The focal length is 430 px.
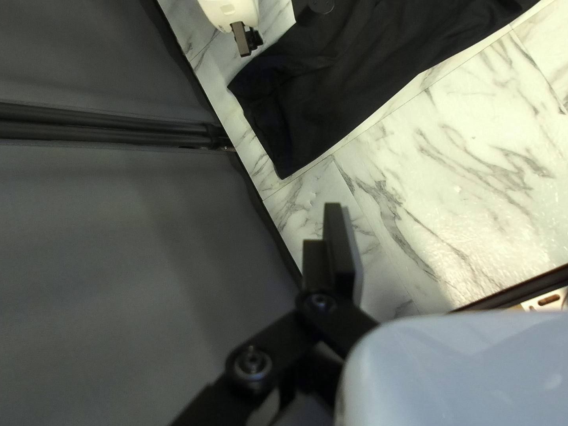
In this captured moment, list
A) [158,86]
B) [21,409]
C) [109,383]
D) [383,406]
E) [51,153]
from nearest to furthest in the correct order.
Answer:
1. [383,406]
2. [21,409]
3. [109,383]
4. [51,153]
5. [158,86]

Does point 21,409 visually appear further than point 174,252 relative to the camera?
No

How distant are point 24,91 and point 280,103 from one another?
36.7cm

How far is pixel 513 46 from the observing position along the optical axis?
57.2 centimetres

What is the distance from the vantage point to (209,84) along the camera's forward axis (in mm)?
814

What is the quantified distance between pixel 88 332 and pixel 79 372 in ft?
0.136

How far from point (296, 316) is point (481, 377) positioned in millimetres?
45

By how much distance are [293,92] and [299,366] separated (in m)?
0.653

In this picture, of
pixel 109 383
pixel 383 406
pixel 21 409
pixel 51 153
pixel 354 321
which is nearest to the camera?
pixel 383 406

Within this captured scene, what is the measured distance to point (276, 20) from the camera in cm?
73.5

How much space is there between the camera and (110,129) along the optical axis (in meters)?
0.613

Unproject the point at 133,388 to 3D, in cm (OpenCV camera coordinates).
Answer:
(-16.0, 18.6, 44.9)

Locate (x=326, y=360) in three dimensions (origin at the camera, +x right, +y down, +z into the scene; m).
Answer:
(0.010, 0.036, 0.102)

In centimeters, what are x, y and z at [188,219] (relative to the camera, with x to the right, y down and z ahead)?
(-14.5, 0.9, 64.9)

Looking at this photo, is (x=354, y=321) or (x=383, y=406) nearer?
(x=383, y=406)

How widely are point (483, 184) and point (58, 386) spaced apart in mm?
573

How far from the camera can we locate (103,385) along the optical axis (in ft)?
1.399

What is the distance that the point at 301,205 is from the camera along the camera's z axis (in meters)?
0.745

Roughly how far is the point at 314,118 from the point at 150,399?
47.5 centimetres

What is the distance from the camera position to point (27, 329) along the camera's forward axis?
400 mm

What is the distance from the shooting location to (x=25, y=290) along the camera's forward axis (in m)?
0.417

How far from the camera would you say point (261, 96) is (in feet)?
2.410

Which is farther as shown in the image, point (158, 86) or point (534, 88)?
point (158, 86)
